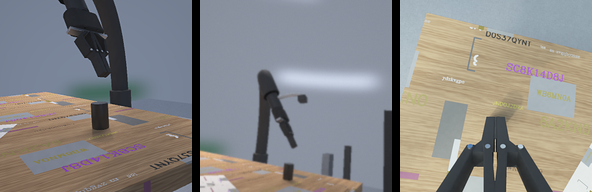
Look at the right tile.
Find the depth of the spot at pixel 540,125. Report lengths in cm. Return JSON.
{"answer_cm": 28.0}
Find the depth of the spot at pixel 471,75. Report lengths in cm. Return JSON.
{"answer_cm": 27.7}
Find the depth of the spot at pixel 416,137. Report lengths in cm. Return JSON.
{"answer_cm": 24.6}
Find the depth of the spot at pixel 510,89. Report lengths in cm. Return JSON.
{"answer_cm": 28.3}
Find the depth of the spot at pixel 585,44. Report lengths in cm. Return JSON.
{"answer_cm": 139.9}
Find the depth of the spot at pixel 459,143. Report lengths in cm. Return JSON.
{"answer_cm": 25.4}
